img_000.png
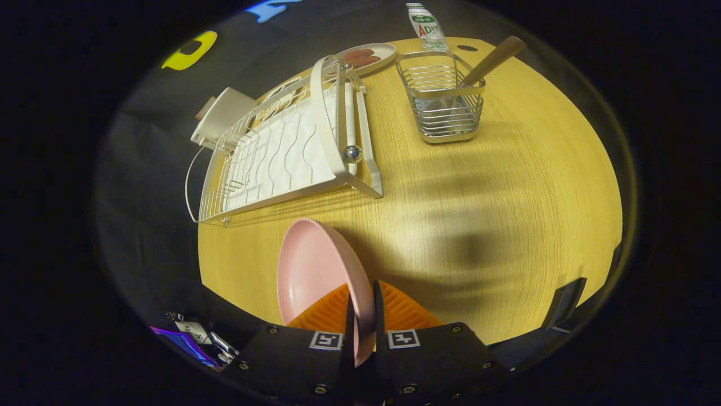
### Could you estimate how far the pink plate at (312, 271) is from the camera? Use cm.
Roughly 21.2 centimeters

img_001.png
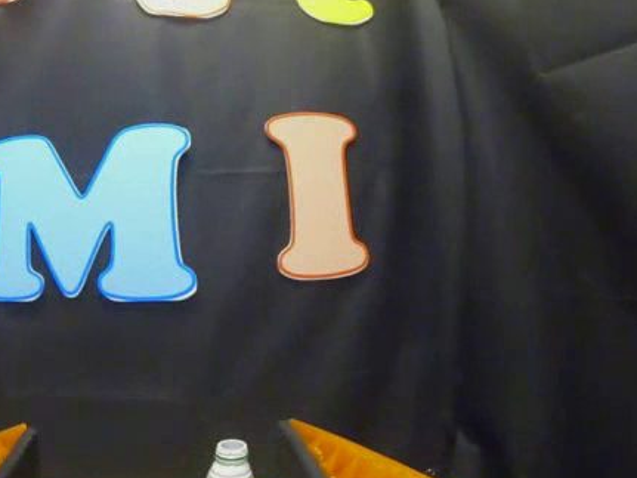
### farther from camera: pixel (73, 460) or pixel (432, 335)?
Pixel (432, 335)

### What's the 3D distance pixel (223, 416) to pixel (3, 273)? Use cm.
Roughly 42.6 centimeters

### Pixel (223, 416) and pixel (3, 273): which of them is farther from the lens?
Pixel (223, 416)

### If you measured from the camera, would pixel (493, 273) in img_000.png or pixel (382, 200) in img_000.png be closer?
Pixel (493, 273) in img_000.png

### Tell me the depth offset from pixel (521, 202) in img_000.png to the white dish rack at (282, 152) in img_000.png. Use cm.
Roughly 16.2 centimeters

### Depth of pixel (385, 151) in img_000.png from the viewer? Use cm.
Roughly 22.6 centimeters

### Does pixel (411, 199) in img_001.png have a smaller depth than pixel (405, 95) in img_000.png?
No

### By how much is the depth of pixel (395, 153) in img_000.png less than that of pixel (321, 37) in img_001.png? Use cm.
61.9 centimeters

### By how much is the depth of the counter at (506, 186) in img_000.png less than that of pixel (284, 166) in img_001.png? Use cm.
61.0 centimeters

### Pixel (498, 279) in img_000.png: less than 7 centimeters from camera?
No

